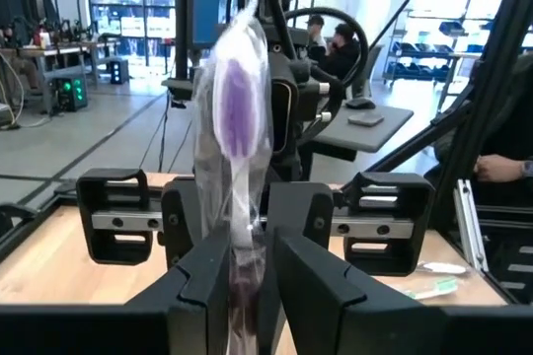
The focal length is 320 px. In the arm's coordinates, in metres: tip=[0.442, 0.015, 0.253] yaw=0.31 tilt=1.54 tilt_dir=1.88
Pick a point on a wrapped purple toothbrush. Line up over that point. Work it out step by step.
Wrapped purple toothbrush: at (236, 117)
Going straight down, the gripper lands at: (250, 238)
Gap right in the picture: about -0.006 m
Gap up in the picture: about 0.014 m
Picture right, in the arm's axes = (cos(yaw), sin(yaw)) = (cos(0.31), sin(0.31)) = (0.952, 0.305)
Picture up, in the arm's axes = (-sin(yaw), cos(yaw)) = (-0.305, 0.952)
Move = gap right * picture right + gap up * picture up = -0.006 * (0.952, 0.305) + 0.014 * (-0.305, 0.952) = (-0.010, 0.011) m
New position = tip + move = (0.442, 0.015) + (-0.010, 0.011) = (0.432, 0.026) m
Distance to move = sqrt((-0.010)^2 + 0.011^2) = 0.015 m
Lined up already (within 0.02 m)? 0.015 < 0.02, so yes
